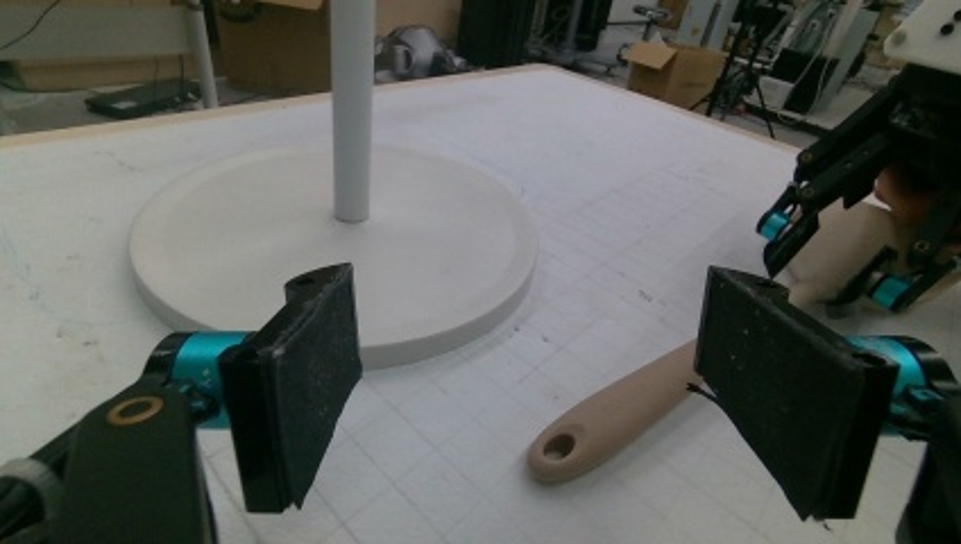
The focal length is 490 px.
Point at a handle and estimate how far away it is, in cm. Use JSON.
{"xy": [619, 413], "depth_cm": 18.3}
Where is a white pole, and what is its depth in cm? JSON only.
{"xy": [352, 130], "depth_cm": 24.1}
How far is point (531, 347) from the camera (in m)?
0.226
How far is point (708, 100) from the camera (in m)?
2.997
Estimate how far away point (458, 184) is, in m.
0.326
